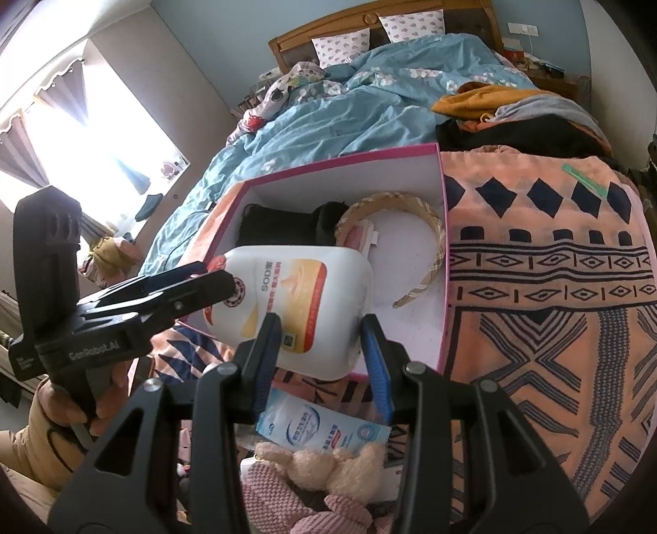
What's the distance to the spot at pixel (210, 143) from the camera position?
approx. 2.323 m

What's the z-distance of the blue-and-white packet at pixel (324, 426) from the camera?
approx. 0.212 m

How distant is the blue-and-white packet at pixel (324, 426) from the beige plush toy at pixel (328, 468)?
approx. 0.054 m

